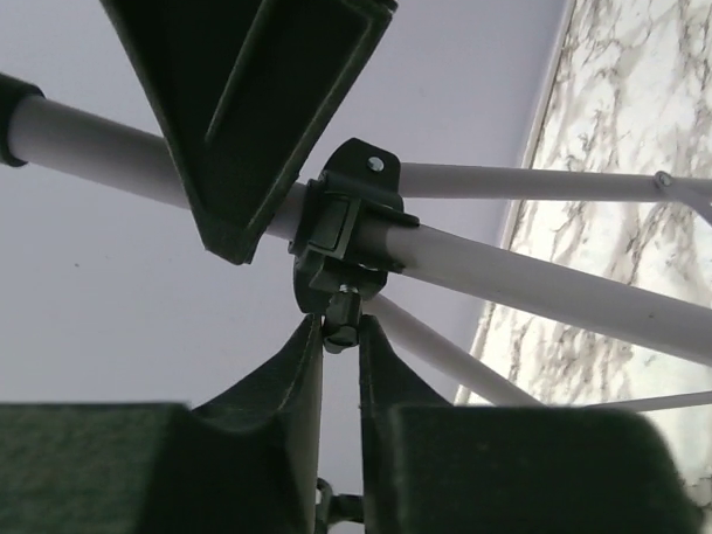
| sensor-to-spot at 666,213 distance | 38.5 centimeters. |
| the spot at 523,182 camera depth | 19.0 centimeters. |
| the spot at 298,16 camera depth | 10.0 centimeters. |
